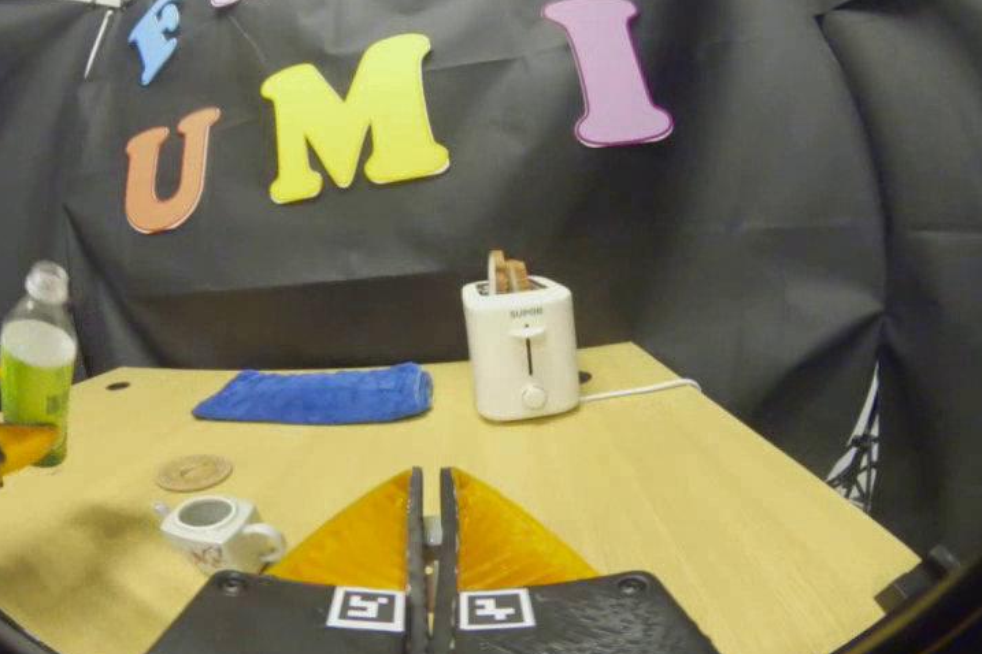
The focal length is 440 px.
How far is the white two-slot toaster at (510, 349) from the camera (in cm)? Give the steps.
Actual size ~ 12.3 cm
Endpoints: (468, 354), (576, 342)
Size in pixels = sqrt((576 - 468)**2 + (354 - 342)**2) = 109 px
Distance from the camera = focal length * actual size / size in pixels = 440 * 12.3 / 109 = 49.7 cm
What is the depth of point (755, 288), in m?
0.549
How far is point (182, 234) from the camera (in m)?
0.833
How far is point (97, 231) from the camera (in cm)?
86.7
